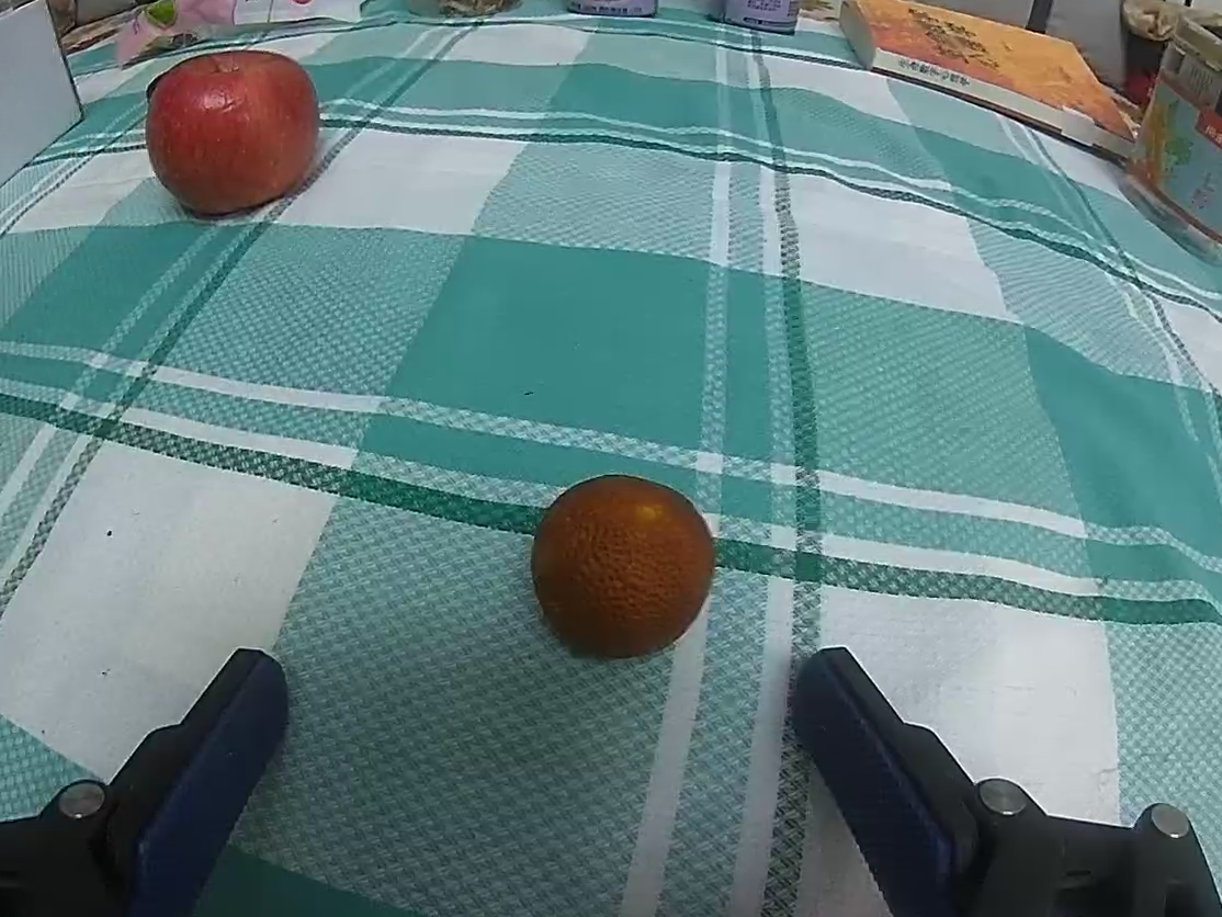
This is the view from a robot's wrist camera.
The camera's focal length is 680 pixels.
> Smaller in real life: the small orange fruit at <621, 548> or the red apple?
small orange fruit
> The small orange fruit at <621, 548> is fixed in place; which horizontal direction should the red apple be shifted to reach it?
right
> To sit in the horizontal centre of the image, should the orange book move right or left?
left
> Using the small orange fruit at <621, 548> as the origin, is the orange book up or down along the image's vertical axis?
up
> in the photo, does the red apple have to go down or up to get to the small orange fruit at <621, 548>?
down
